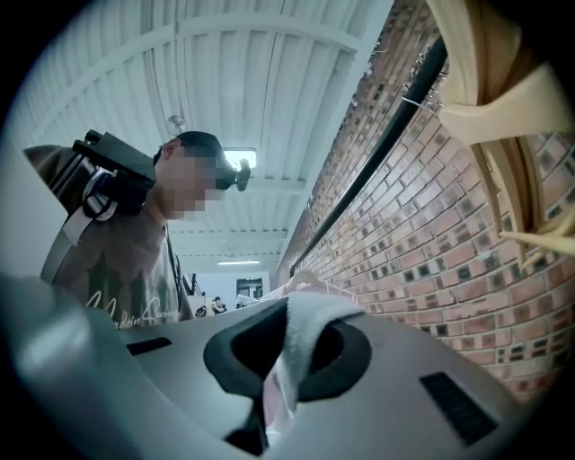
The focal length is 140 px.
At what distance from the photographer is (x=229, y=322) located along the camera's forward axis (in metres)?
0.066

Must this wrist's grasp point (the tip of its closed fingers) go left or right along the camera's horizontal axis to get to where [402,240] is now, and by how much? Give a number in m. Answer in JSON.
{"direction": "right", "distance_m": 0.499}

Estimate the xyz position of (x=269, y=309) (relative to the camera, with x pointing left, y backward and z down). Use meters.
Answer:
(0.015, -0.086, 0.053)

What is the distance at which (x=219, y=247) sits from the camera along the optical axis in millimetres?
3604

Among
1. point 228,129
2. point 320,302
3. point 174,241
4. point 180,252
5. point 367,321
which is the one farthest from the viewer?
point 180,252

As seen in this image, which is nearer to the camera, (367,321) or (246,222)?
(367,321)

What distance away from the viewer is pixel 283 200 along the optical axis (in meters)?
2.288

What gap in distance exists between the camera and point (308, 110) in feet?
3.584

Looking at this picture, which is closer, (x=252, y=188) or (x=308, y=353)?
(x=308, y=353)

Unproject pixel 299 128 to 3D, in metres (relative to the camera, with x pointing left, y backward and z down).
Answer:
(-0.097, -1.265, -1.140)

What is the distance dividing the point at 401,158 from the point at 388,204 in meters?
0.224

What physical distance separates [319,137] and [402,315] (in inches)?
69.34

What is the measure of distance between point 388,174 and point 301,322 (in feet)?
2.448

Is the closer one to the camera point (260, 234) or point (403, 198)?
point (403, 198)

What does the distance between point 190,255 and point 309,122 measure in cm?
480.2

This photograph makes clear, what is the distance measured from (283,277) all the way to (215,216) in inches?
88.23

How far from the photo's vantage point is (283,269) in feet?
11.184

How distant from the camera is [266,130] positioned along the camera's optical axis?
1.236 metres

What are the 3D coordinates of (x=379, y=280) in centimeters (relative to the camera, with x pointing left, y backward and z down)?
(-46.8, -61.8, 25.2)

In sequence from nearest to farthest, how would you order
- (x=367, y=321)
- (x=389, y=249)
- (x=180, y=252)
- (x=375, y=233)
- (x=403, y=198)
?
(x=367, y=321) < (x=403, y=198) < (x=389, y=249) < (x=375, y=233) < (x=180, y=252)

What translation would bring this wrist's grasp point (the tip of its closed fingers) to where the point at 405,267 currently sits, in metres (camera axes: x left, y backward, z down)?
(-0.506, -0.368, 0.096)

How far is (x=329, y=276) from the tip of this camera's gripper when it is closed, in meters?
1.163

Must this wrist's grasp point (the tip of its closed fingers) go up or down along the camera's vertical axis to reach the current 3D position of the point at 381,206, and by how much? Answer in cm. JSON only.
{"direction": "up", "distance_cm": 19.1}

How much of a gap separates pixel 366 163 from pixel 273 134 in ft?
4.872

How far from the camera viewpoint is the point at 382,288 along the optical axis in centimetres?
59.2

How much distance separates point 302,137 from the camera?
4.444 feet

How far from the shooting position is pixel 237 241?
3029 mm
